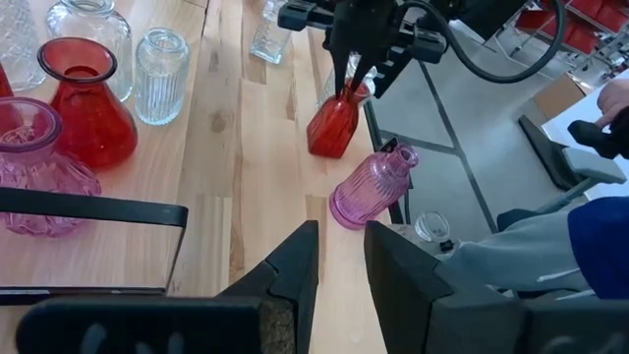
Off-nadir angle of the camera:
43°
